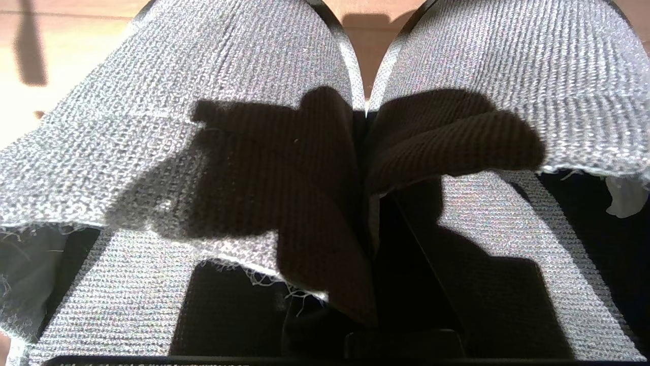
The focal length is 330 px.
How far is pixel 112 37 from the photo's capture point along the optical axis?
0.336 m

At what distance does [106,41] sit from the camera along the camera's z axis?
337mm
